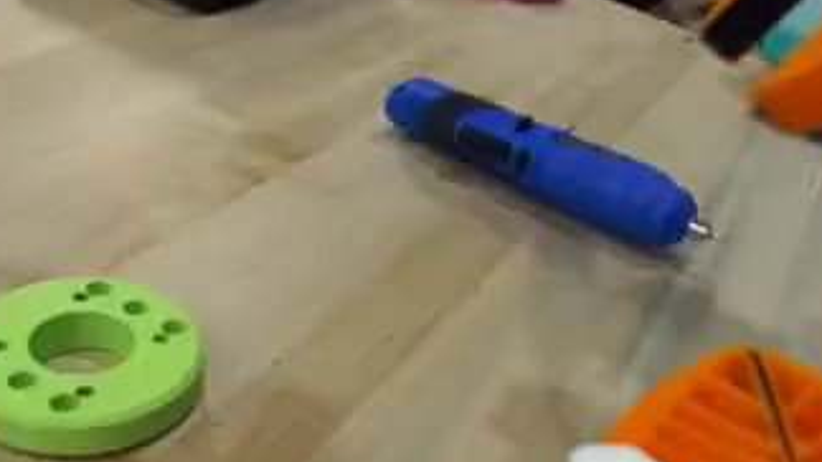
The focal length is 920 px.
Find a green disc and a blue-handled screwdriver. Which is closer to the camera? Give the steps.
Green disc: pixel (74, 356), depth ~ 37.6 cm
Blue-handled screwdriver: pixel (589, 181), depth ~ 54.2 cm
Depths: 37.6 < 54.2
Closer to the camera: green disc
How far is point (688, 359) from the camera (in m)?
0.485
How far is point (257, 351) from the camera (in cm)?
40.9
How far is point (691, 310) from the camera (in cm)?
52.3
